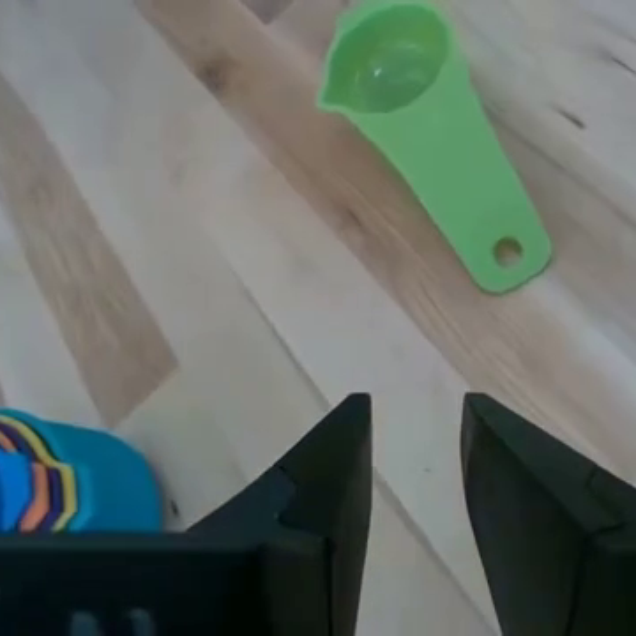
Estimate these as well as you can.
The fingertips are 0.089 m off the table.
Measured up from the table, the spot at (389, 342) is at 0.000 m.
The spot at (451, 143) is 0.018 m above the table.
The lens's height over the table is 0.195 m.
